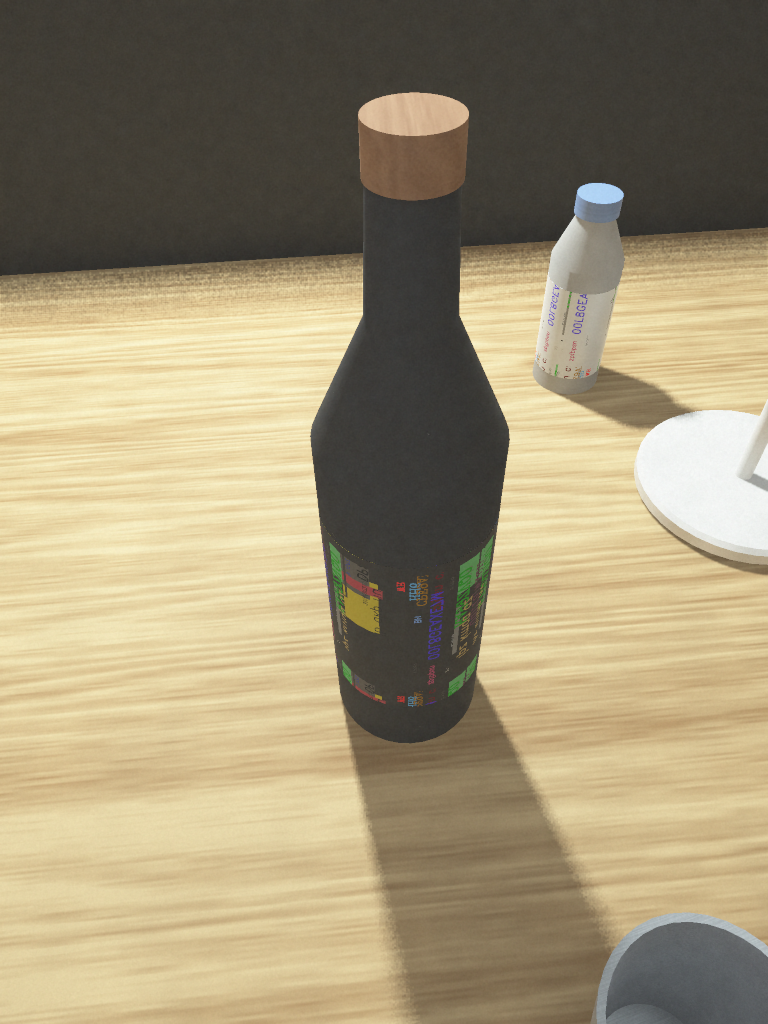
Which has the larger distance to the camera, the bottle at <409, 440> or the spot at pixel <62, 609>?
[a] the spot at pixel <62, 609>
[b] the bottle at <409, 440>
a
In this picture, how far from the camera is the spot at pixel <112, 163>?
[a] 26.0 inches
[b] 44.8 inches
a
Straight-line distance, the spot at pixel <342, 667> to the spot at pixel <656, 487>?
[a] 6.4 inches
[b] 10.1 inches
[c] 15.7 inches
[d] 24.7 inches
b
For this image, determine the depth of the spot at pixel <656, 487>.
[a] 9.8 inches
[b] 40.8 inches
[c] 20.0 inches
c
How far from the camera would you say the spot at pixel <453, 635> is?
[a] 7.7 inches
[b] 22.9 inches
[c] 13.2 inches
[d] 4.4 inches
c
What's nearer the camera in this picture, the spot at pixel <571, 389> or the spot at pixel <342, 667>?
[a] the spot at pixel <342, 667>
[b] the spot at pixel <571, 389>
a
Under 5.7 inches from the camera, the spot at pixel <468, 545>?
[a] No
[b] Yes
a
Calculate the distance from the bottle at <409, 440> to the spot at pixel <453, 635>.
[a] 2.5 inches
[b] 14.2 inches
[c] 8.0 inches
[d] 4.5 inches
d
